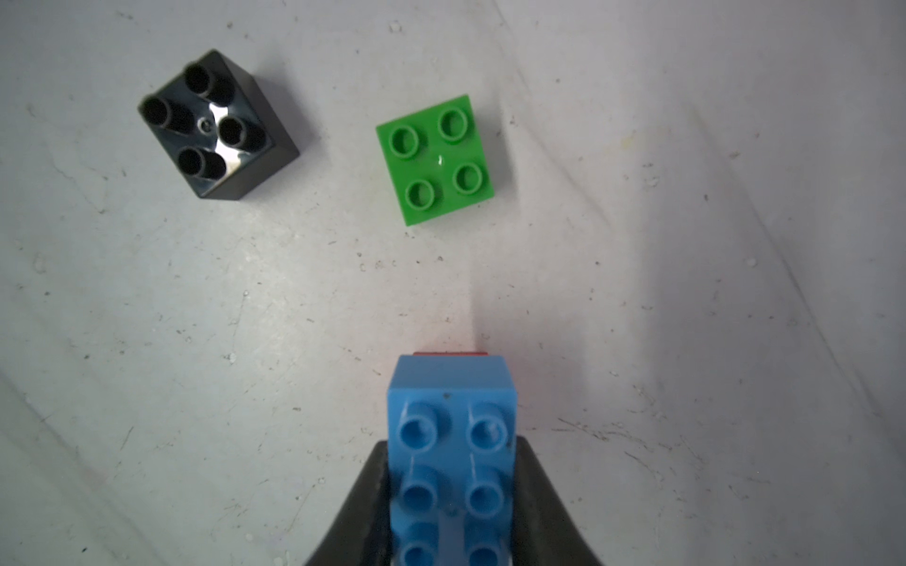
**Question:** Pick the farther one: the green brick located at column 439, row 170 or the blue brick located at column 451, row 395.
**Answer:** The green brick.

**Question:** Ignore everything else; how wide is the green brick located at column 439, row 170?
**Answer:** Roughly 1.2 inches.

